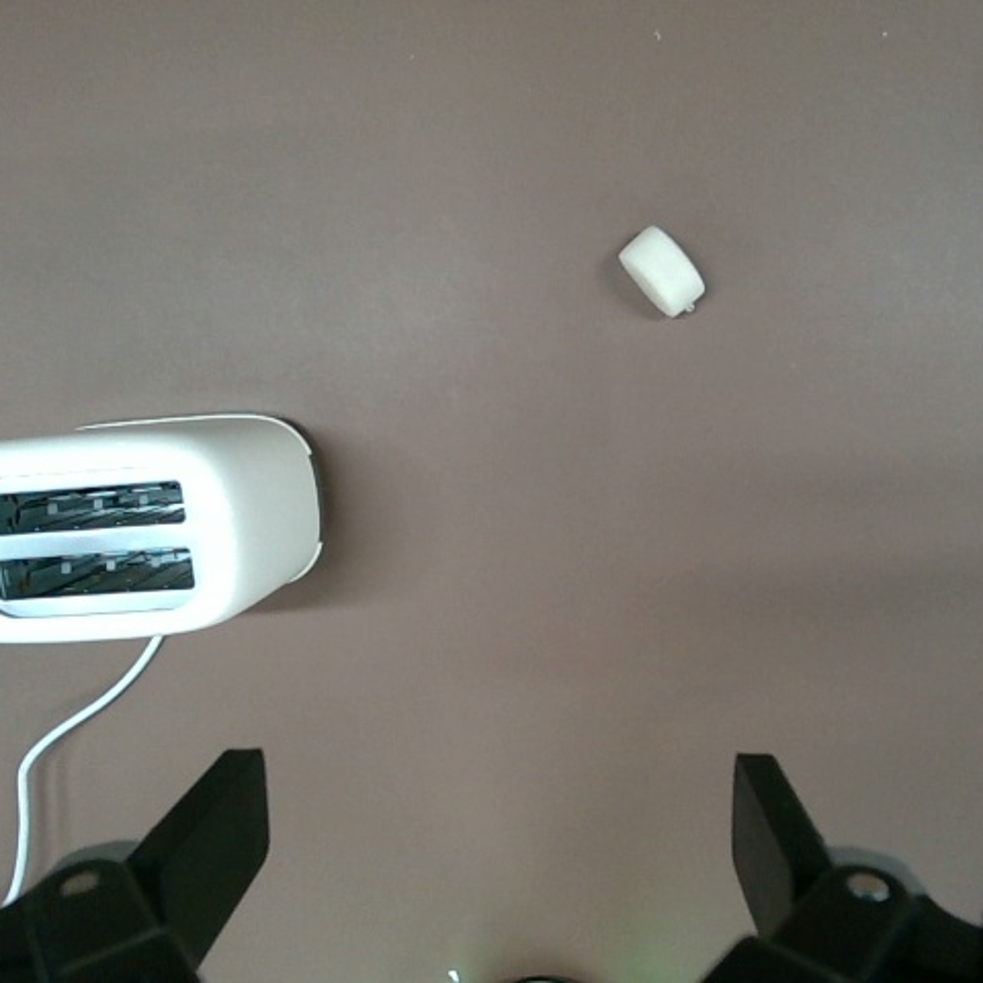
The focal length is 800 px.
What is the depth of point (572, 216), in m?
0.599
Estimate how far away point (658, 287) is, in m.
0.567
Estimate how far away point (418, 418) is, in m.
0.625
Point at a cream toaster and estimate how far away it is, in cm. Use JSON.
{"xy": [103, 529], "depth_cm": 49.0}
